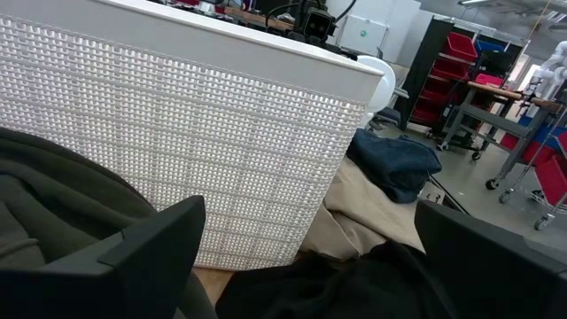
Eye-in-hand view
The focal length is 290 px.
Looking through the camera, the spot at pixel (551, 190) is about 256 cm away.
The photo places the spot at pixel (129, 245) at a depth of 7 cm.
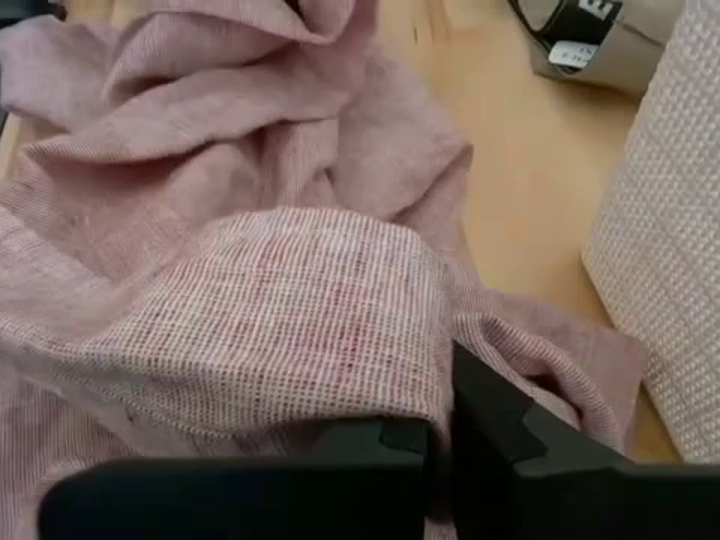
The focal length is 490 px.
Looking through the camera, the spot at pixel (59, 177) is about 23 cm away.
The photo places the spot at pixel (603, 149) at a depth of 31 cm.
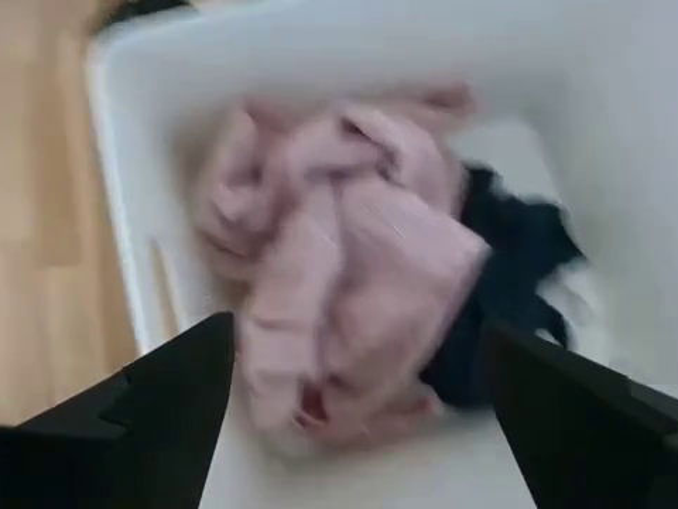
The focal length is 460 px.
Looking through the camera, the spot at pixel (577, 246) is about 40 cm away.
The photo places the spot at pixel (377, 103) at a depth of 37 cm.
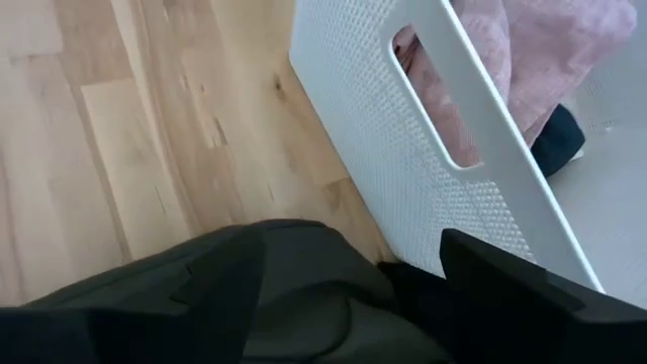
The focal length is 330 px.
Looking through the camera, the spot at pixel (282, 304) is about 22 cm away.
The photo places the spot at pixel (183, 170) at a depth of 30 cm.
